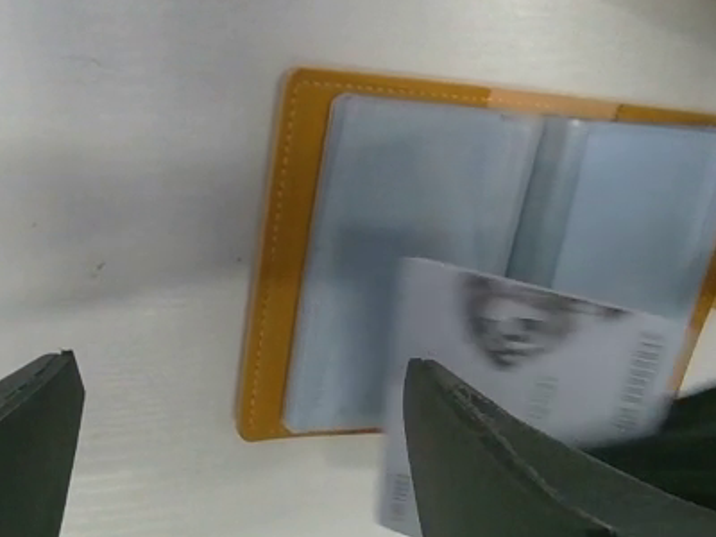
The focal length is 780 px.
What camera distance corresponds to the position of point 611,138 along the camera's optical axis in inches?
9.34

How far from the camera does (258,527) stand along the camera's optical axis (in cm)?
23.7

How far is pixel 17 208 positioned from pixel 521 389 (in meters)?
0.121

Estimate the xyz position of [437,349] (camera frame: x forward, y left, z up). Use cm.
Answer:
(17.3, -1.7, -1.8)

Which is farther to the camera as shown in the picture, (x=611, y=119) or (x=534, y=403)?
(x=611, y=119)

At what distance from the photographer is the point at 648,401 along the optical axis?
0.160m

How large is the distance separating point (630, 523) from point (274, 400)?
158 millimetres

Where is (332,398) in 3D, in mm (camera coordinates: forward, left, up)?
(226, 8, -38)

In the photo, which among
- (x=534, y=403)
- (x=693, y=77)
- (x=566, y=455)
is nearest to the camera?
(x=566, y=455)

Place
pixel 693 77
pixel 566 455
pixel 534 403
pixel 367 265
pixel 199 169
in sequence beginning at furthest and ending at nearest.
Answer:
pixel 693 77 → pixel 367 265 → pixel 199 169 → pixel 534 403 → pixel 566 455

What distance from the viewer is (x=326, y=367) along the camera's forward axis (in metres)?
0.224

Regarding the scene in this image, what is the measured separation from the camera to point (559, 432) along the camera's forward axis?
0.168 meters

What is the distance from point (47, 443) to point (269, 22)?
11.2 centimetres

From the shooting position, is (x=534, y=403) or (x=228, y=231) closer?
(x=534, y=403)

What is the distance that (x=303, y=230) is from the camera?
207 mm

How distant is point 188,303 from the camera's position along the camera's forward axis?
20.2 cm

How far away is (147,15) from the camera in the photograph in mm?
174

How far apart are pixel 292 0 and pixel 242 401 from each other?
4.26 inches

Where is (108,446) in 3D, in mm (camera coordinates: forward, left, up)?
(207, 69, -49)

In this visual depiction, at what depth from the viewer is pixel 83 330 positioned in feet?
0.633

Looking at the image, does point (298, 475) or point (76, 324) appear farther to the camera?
point (298, 475)

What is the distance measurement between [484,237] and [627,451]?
8.2cm

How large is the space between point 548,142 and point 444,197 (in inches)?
1.37
